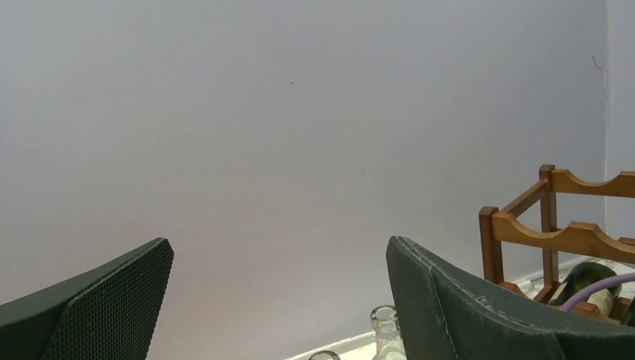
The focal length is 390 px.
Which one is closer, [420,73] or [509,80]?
[420,73]

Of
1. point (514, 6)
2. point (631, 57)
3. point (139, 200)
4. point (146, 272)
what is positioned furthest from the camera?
point (631, 57)

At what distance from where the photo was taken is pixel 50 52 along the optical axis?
1.727 ft

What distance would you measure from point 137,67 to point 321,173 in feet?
1.07

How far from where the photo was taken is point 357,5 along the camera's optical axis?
0.63m

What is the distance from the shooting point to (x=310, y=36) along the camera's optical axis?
2.031 feet

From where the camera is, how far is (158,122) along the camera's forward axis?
58.3cm

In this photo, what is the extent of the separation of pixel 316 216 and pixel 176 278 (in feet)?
0.85

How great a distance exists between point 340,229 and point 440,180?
21.0 centimetres

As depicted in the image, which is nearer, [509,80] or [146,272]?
[146,272]

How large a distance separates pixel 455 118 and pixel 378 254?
28.5 centimetres

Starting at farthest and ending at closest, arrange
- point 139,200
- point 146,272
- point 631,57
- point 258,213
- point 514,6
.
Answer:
point 631,57
point 514,6
point 258,213
point 139,200
point 146,272

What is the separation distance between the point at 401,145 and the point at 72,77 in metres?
0.53

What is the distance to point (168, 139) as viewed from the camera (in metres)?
0.59

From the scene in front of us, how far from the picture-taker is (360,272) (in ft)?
2.41

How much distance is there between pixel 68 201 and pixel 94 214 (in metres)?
0.04

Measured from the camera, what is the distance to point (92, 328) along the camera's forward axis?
8.7 cm

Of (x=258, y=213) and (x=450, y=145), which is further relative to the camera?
(x=450, y=145)

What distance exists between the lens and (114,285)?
98mm

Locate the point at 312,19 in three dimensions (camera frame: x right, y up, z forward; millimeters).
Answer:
(-9, 248, 615)

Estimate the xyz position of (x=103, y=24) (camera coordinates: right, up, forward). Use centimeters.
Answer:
(-30.0, 21.7, 53.8)

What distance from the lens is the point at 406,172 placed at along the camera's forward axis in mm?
715

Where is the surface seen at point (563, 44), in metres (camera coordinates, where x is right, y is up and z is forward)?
(0.454, 0.249, 0.752)
